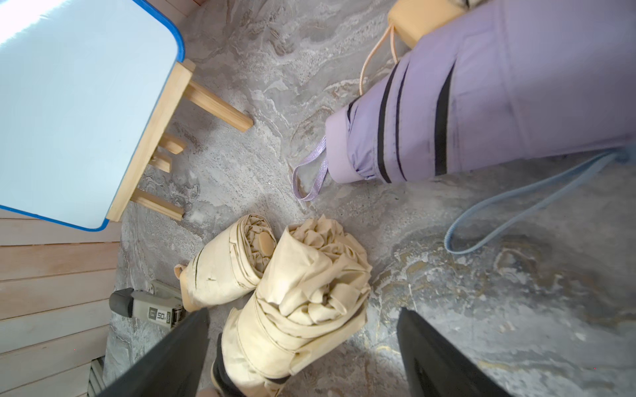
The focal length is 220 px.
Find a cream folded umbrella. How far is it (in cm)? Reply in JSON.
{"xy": [310, 268], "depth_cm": 13.1}
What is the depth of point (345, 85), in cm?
19.6
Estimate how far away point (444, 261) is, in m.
0.141
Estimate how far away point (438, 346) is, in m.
0.069
